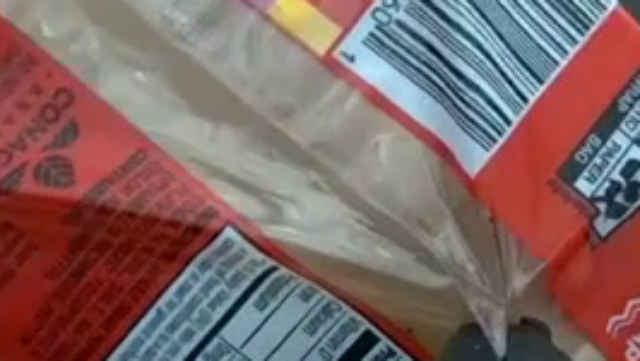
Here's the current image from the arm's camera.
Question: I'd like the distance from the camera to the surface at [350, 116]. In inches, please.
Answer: 4.6in

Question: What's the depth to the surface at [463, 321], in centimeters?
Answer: 11.2cm

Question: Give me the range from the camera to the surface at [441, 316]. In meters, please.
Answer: 0.113m

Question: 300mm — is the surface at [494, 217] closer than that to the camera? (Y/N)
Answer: Y

